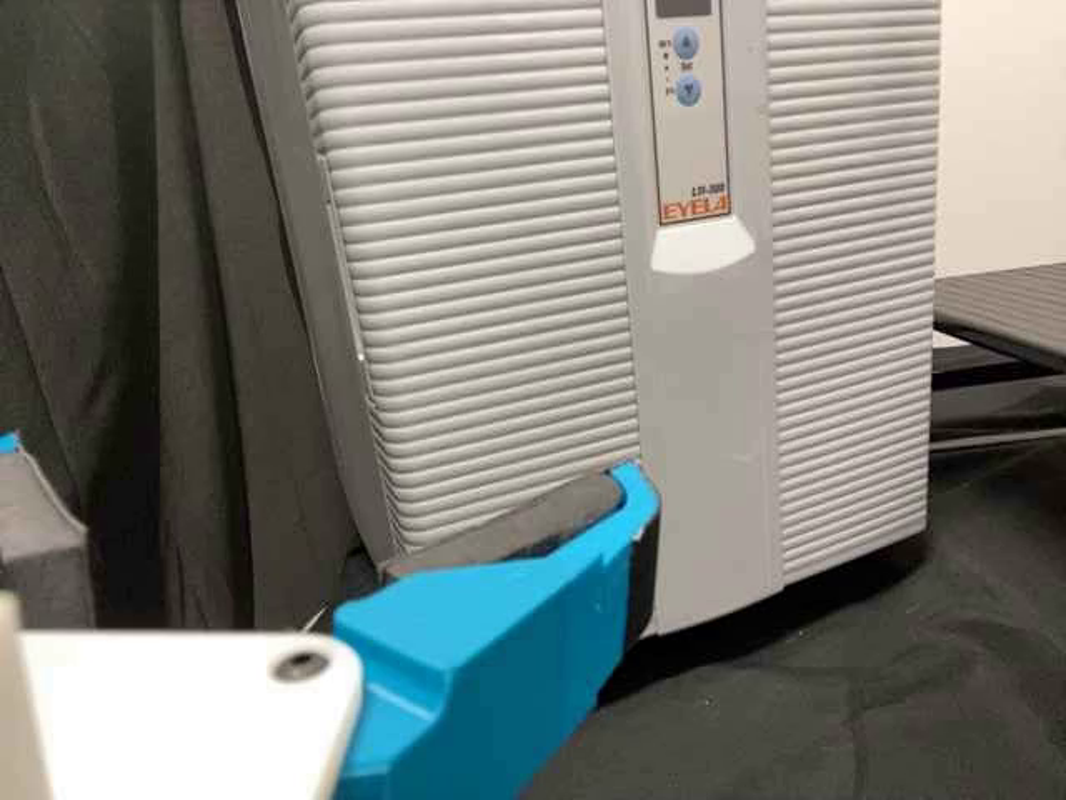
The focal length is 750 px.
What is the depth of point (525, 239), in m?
0.308
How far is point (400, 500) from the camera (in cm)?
31.8
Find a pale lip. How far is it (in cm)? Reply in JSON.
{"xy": [700, 250], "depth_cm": 33.6}
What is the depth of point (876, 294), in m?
0.380
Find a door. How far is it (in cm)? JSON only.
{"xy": [502, 250], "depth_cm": 30.5}
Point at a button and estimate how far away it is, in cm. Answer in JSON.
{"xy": [687, 92], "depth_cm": 32.0}
